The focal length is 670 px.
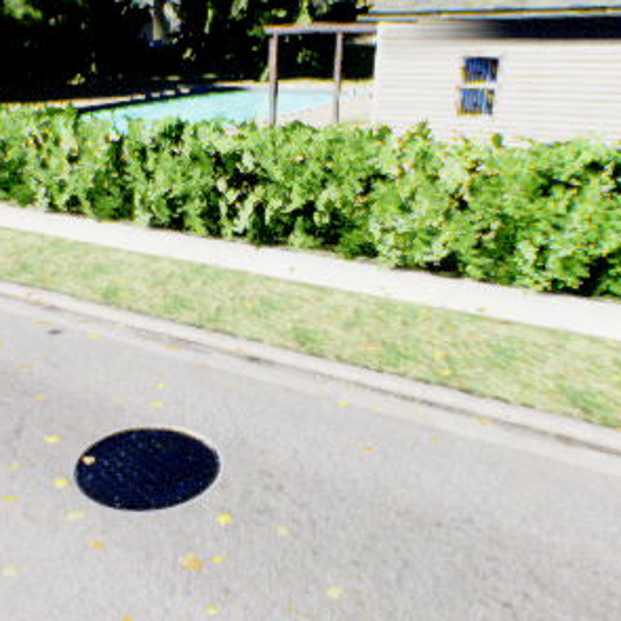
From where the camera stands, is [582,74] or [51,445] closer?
[51,445]

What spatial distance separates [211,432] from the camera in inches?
224

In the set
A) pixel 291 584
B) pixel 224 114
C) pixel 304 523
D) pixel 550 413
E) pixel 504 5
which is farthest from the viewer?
pixel 224 114

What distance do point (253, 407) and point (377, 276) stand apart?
3.65m

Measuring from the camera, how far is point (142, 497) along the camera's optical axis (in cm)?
480

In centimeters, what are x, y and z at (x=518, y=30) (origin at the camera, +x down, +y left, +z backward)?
(-642, -464, -1654)

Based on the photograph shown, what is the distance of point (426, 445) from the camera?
573 centimetres

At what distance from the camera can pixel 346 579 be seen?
13.9ft

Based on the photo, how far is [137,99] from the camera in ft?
109

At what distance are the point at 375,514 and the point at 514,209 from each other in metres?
5.04

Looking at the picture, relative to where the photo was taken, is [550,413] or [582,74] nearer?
[550,413]

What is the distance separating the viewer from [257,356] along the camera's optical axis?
7.00 meters

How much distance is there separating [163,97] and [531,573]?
1358 inches

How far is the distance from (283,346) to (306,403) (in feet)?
3.26

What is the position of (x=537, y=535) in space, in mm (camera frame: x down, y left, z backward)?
(1526, -1488, -4785)

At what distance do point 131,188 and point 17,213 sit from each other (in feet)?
7.84

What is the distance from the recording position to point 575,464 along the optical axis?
5.62 meters

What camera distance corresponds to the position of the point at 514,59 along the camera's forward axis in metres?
16.8

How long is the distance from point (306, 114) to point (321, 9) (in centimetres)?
1975

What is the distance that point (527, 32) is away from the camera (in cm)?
1649

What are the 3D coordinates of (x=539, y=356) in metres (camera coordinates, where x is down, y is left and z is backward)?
(0.48, -2.23, -7.14)

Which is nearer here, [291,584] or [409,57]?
[291,584]

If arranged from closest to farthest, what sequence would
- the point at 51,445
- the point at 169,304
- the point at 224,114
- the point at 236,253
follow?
the point at 51,445, the point at 169,304, the point at 236,253, the point at 224,114
